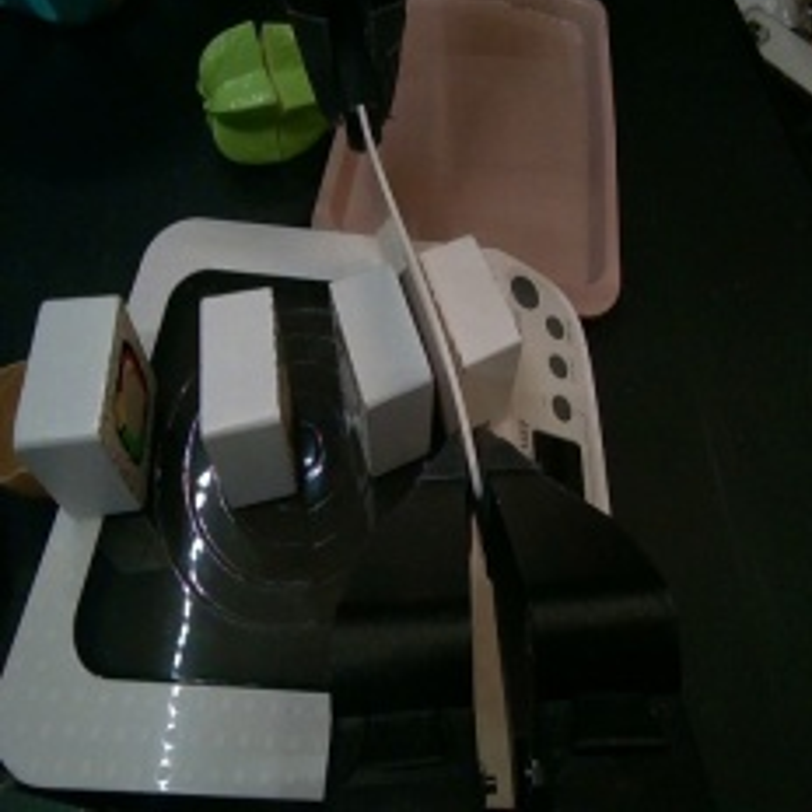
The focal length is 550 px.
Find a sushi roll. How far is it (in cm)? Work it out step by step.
Location: (264, 390)
Edges: (200, 403), (284, 393)
Size in the image = sqrt((284 - 200)^2 + (403 - 393)^2) = 85 px
Real size: about 2.2 cm
Distance = focal length * real size / size in the image = 550 * 2.2 / 85 = 14.2 cm
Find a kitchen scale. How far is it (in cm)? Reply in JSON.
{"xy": [145, 705], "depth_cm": 14.9}
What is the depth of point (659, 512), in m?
0.225
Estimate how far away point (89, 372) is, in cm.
14.9
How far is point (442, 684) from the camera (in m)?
0.071
